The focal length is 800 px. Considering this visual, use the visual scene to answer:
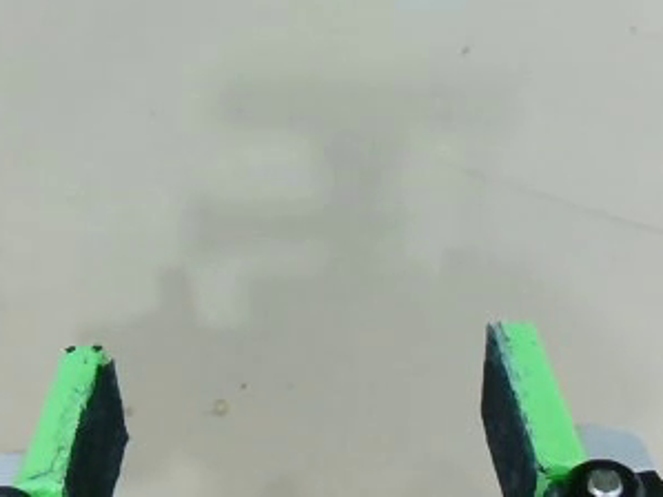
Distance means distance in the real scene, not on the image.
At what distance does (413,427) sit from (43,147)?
129 millimetres

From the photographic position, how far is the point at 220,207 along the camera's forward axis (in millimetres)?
214

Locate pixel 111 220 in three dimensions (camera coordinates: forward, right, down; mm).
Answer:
(213, -60, -7)

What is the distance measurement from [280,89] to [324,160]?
0.02 meters

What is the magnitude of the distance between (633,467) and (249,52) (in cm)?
15.0

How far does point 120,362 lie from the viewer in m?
0.22

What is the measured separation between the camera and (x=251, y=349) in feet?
0.72

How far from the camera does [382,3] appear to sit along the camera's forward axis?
210mm

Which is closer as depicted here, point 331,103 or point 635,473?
point 635,473

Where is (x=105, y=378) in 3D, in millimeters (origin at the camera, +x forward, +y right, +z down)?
(133, -39, 23)

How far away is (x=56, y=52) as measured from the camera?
207 mm

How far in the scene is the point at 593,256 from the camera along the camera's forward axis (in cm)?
22.1

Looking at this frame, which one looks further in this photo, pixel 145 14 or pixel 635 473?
pixel 145 14

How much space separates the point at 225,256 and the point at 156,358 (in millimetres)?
35

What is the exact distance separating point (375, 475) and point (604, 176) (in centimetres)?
10.7

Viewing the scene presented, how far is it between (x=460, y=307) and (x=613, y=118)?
6.9 centimetres

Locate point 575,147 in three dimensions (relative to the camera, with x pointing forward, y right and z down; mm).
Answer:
(217, 69, -28)

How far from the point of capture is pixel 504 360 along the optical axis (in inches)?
5.04

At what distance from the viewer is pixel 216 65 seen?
0.21 meters

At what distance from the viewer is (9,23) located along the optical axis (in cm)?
20.5
